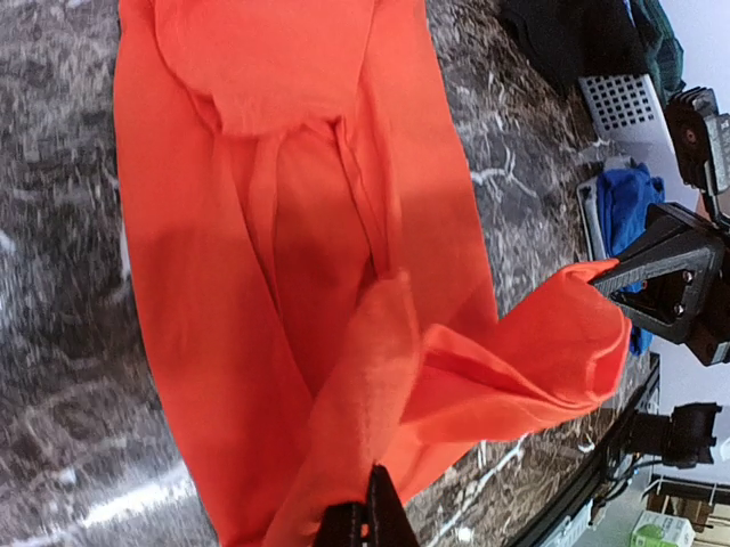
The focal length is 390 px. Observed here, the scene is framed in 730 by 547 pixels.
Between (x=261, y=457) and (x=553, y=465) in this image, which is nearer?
(x=261, y=457)

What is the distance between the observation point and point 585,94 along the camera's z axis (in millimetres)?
414

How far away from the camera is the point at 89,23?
136mm

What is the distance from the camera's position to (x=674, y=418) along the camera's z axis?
0.39m

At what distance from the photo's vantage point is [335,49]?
19.5 centimetres

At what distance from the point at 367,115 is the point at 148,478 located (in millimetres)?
217

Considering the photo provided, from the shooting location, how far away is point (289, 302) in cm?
18.2

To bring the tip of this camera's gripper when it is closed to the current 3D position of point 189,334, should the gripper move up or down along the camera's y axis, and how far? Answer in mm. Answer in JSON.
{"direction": "up", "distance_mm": 29}

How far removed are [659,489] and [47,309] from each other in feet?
3.17

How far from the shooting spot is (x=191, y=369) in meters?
0.15

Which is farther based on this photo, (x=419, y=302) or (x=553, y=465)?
(x=553, y=465)

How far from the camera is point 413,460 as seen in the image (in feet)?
0.65

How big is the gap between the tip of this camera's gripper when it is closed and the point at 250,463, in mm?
93

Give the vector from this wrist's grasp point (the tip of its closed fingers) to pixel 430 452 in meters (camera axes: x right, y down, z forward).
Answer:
(0.040, 0.047, 0.111)

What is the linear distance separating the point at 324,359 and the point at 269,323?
0.03 meters

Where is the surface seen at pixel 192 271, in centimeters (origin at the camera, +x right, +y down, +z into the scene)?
(-7.0, -0.1, 15.8)

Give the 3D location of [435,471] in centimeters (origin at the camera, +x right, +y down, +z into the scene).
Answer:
(4.8, 11.7, 21.1)

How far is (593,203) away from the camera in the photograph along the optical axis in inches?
14.31

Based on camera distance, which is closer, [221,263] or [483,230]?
[221,263]

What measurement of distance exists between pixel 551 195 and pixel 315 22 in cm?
27.2

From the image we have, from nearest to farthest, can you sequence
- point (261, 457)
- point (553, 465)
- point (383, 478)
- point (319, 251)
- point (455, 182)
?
point (383, 478), point (261, 457), point (319, 251), point (455, 182), point (553, 465)

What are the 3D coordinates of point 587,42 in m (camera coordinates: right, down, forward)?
(0.275, -0.275, 0.349)

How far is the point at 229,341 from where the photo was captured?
0.537 feet

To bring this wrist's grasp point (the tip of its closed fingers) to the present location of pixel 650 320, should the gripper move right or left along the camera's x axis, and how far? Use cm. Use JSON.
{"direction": "right", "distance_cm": 17.0}

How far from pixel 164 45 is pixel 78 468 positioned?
7.85 inches

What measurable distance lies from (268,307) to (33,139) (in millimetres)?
137

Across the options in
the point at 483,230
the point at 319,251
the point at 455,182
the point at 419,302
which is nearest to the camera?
the point at 319,251
